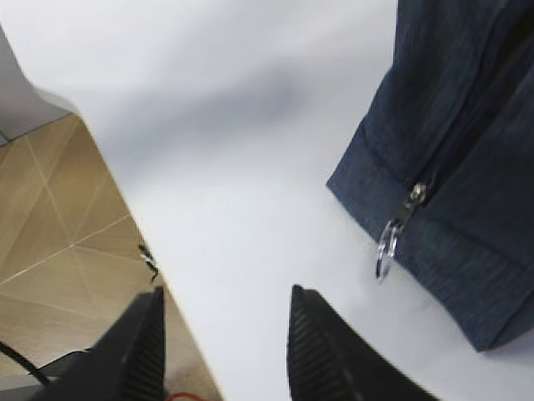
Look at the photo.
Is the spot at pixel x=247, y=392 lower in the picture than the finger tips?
yes
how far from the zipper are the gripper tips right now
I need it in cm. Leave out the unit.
11.4
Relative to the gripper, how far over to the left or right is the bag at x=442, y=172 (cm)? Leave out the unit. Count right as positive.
+8.3
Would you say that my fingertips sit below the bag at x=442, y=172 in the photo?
yes
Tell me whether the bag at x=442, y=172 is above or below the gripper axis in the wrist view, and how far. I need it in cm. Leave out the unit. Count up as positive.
+1.1
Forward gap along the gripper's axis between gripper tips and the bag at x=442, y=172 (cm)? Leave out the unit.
7.4
